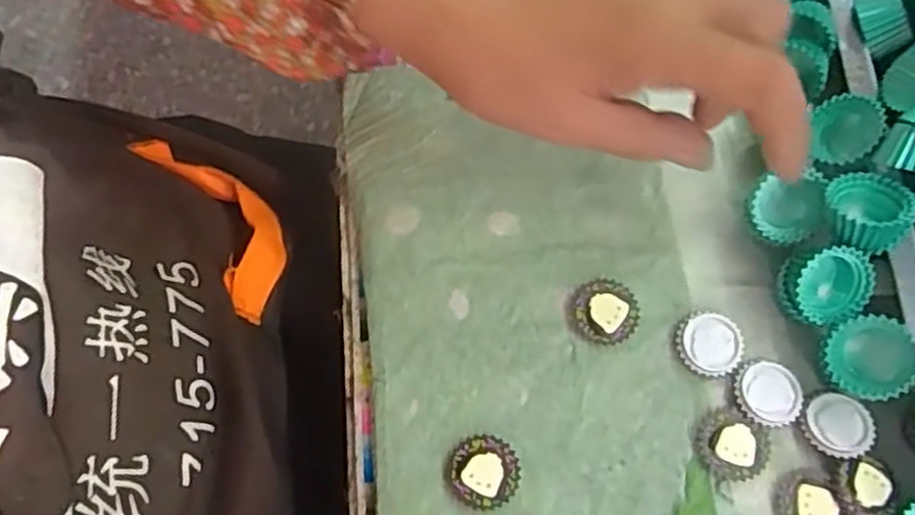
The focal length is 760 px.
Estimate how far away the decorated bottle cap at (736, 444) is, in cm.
30.7
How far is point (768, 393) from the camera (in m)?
0.31
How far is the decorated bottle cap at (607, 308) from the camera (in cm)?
32.5
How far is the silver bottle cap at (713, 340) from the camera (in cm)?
32.1
